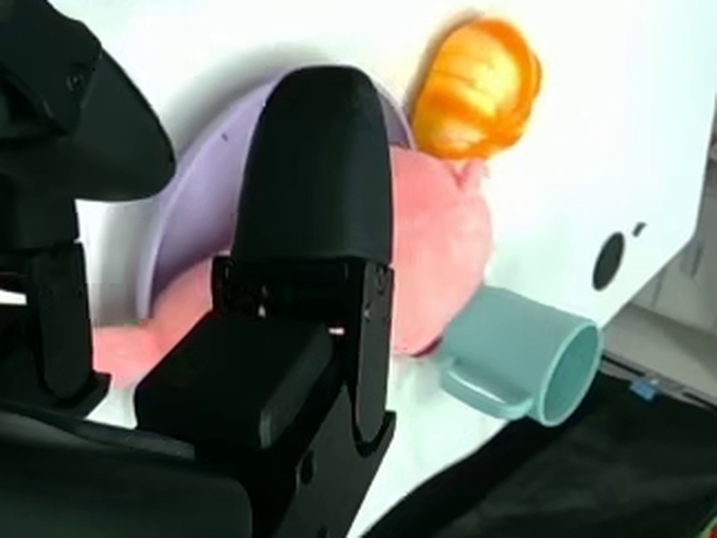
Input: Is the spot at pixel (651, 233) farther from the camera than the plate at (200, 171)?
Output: yep
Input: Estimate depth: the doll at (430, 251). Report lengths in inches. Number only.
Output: 15.9
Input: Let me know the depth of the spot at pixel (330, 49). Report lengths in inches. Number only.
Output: 18.0
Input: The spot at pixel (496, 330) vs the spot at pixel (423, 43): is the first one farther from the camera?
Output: yep
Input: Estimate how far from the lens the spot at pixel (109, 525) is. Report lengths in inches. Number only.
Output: 2.8
